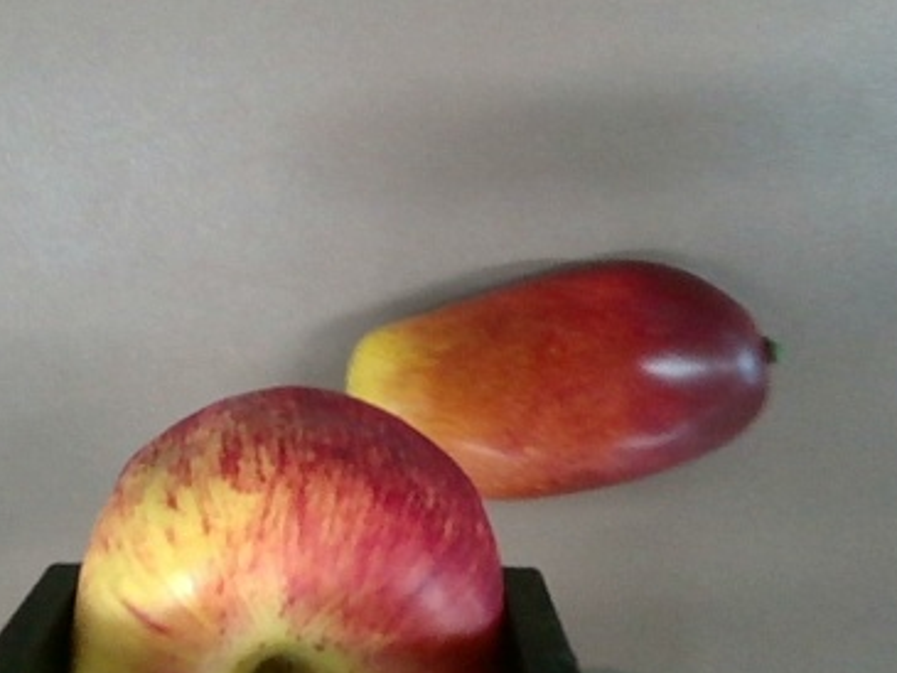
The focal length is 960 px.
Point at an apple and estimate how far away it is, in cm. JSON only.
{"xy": [291, 583], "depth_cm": 13.0}
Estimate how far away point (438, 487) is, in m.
0.142
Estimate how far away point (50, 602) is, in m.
0.142
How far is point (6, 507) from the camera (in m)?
0.325
